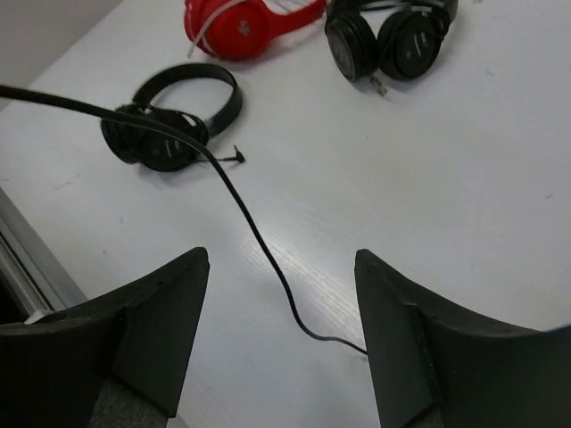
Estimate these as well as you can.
Input: 300 millimetres — is pixel (x=46, y=54) closer than that to the camera? Answer yes or no.
Output: No.
Input: Is the distance from the camera to pixel (x=169, y=33) greater than the distance to pixel (x=123, y=251)? Answer yes or no.
Output: Yes.
Input: What's the camera depth reading for pixel (x=196, y=114)?
Output: About 453 millimetres.
Input: In this picture, how far from the camera is pixel (x=165, y=164)?
Output: About 397 millimetres.
